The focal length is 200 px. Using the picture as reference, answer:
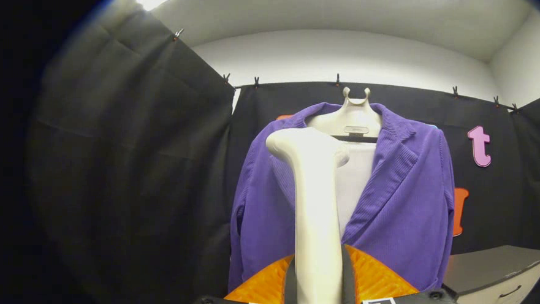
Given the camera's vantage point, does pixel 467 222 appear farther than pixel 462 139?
No

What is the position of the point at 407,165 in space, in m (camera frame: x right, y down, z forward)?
(0.241, 0.024, 0.296)

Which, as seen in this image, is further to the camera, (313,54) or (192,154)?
(313,54)

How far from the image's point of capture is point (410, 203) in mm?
270

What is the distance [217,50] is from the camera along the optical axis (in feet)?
6.81

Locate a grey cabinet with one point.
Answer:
[494,284]

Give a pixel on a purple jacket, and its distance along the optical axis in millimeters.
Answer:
[403, 211], 269 millimeters

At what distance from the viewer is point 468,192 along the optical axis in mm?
633

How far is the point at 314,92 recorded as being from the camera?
1185 mm

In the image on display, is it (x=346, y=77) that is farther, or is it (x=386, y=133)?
(x=346, y=77)

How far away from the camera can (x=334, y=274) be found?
8.4cm

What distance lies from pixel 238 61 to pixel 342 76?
1173 millimetres

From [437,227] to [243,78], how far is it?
5.747 feet

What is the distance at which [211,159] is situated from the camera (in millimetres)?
1124

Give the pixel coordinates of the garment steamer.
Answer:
(314, 222)

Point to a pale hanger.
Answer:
[353,116]

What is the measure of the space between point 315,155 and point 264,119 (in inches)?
44.36

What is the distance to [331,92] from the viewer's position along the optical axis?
1141 millimetres

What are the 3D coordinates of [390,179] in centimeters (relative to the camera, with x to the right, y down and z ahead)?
(20.5, 5.3, 29.8)

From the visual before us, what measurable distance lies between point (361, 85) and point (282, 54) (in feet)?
3.26

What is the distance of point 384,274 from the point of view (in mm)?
72
